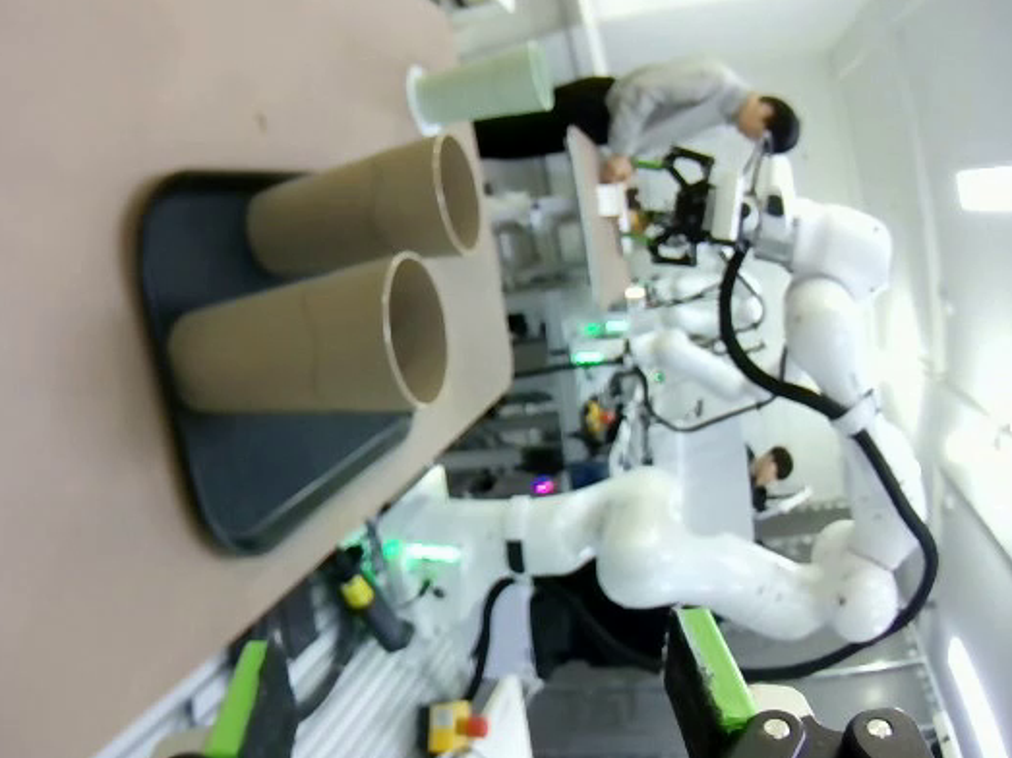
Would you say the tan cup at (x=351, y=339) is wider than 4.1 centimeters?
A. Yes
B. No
A
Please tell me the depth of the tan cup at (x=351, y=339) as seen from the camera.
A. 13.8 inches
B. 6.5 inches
A
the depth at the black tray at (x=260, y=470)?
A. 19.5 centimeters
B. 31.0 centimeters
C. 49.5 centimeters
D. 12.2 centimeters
C
